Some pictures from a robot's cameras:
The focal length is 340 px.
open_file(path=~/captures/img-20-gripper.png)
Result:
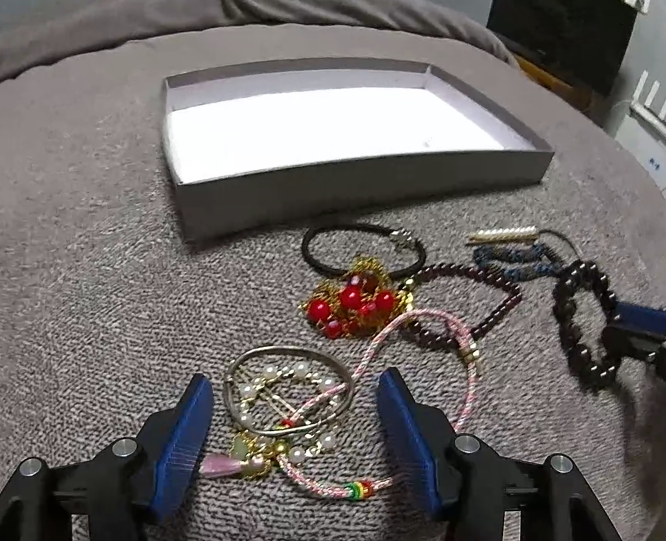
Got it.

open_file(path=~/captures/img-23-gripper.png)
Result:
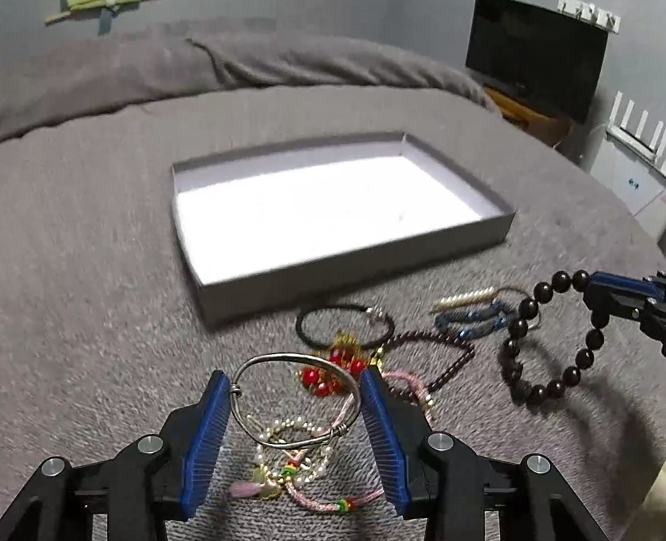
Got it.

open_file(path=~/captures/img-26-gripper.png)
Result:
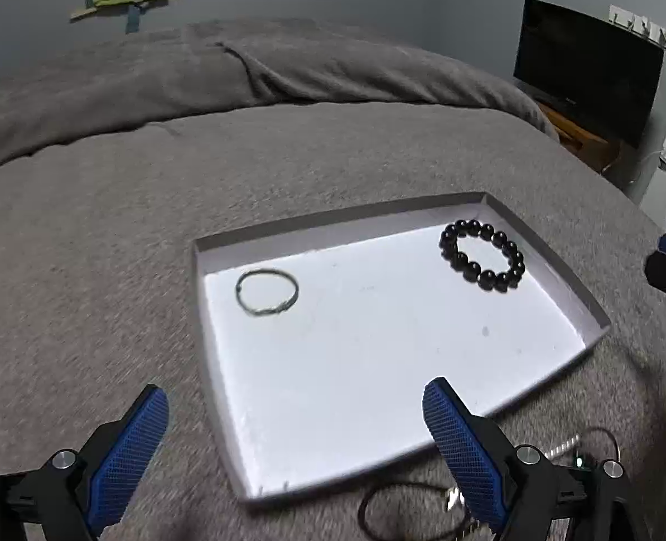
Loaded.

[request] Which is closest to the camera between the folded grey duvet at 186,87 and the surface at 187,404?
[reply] The surface at 187,404.
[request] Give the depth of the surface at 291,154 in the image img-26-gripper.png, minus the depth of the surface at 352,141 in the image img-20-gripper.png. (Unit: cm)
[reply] 17.7 cm.
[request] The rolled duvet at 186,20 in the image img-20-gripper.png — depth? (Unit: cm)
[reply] About 49.8 cm.
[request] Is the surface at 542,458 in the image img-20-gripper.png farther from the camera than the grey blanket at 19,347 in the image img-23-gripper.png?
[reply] No.
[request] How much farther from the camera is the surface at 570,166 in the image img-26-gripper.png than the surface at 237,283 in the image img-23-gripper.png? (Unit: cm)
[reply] 34.4 cm.
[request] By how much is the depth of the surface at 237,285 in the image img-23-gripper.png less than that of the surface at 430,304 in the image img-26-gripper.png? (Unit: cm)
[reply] 6.1 cm.
